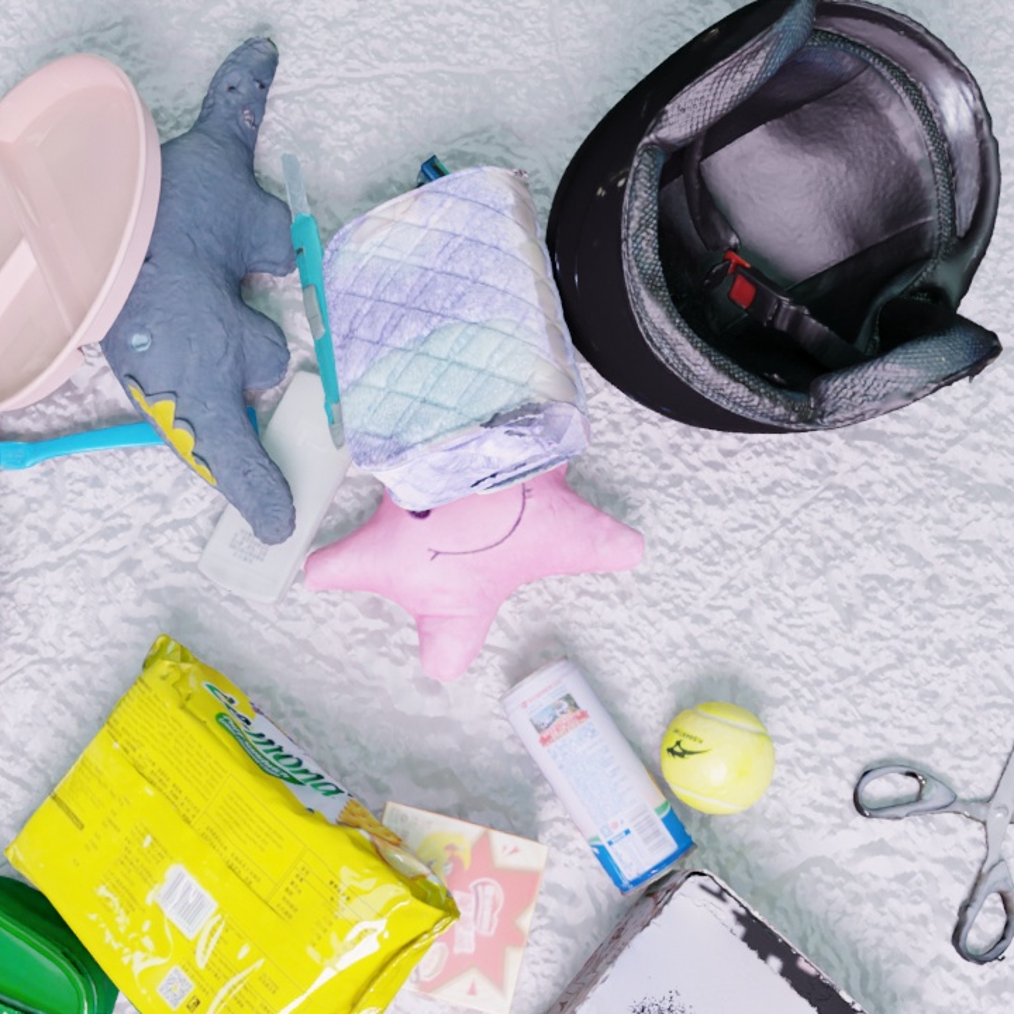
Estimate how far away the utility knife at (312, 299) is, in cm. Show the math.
Opposite edges: (291, 153), (344, 443)
True span across the line of sight ≈ 18.4 cm
Span in pixels = sqrt((344 - 291)^2 + (443 - 153)^2) = 295 px
Focal length ≈ 1290 px
Distance = focal length * true span / span in pixels = 1290 * 18.4 / 295 = 80.5 cm
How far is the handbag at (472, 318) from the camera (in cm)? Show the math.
Opposite edges: (409, 190), (492, 492)
True span across the line of sight ≈ 18.3 cm
Span in pixels = sqrt((492 - 409)^2 + (492 - 190)^2) = 313 px
Distance = focal length * true span / span in pixels = 1290 * 18.3 / 313 = 75.4 cm
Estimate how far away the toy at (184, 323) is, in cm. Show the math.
Opposite edges: (267, 38), (267, 544)
True span across the line of sight ≈ 31.7 cm
Span in pixels = 544 - 38 = 506 px
Distance = focal length * true span / span in pixels = 1290 * 31.7 / 506 = 80.8 cm
